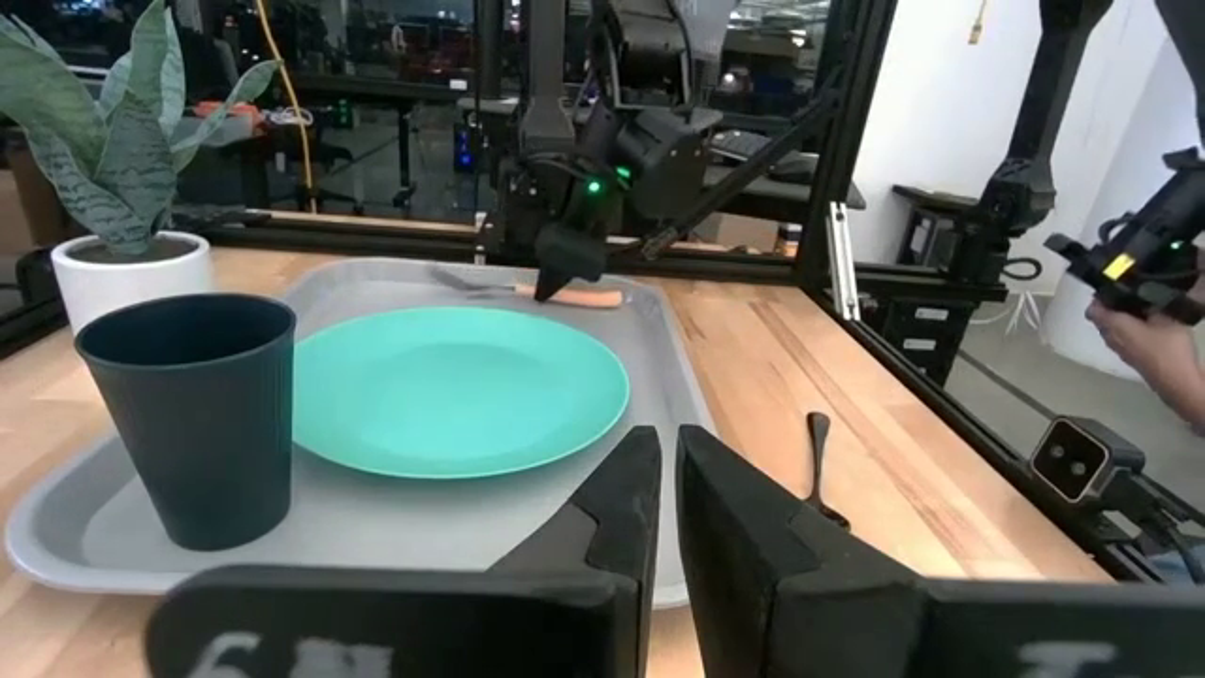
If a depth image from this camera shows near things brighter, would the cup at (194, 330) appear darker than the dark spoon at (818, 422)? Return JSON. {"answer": "no"}
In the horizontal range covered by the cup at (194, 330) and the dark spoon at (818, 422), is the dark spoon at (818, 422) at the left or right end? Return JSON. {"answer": "right"}
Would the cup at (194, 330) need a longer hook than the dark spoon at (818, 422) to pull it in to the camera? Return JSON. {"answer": "no"}
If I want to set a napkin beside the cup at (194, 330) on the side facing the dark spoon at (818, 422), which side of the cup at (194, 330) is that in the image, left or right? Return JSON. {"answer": "right"}
